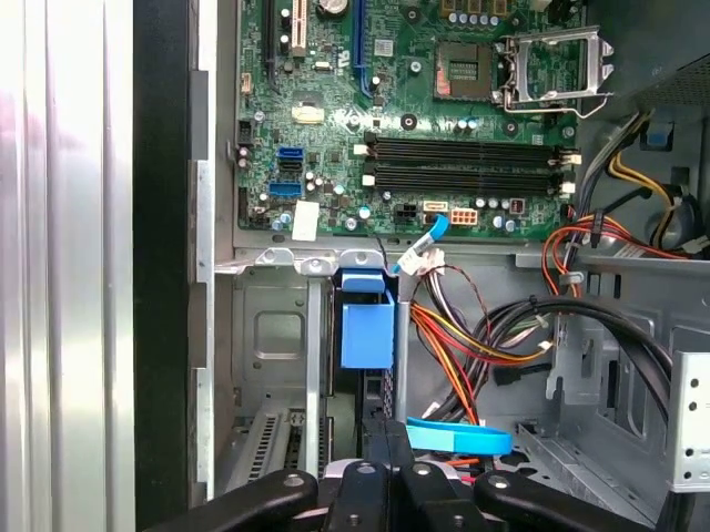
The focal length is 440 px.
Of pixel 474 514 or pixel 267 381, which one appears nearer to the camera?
pixel 474 514

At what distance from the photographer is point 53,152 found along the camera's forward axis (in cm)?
31.4

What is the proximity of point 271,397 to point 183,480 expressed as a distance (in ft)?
0.565

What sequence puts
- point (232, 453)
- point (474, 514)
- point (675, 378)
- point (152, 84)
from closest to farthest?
point (474, 514) → point (152, 84) → point (675, 378) → point (232, 453)

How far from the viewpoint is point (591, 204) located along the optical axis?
1.097 ft

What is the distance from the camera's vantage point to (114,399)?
12.94 inches

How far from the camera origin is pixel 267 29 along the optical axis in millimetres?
295

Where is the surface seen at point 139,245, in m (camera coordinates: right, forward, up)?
(-0.076, 0.153, 0.009)

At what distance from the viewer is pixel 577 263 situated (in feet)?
1.004

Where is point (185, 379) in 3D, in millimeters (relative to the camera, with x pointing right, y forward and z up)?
(-61, 158, -39)

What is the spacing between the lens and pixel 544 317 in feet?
1.037

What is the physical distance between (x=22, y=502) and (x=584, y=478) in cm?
39.8

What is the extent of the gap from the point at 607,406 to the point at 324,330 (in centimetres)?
27.7

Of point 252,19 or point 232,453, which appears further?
point 252,19

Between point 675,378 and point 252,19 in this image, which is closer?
point 675,378

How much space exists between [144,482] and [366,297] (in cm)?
10.6

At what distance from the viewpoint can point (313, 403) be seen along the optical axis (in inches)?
7.07

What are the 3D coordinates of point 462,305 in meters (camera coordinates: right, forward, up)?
(0.081, 0.333, -0.025)

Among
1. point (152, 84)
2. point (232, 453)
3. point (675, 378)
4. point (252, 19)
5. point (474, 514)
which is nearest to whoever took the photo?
point (474, 514)

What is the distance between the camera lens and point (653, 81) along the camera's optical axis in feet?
0.845

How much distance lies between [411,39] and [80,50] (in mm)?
237

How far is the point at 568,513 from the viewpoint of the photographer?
0.307ft

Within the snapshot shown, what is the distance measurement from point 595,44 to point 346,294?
0.856ft
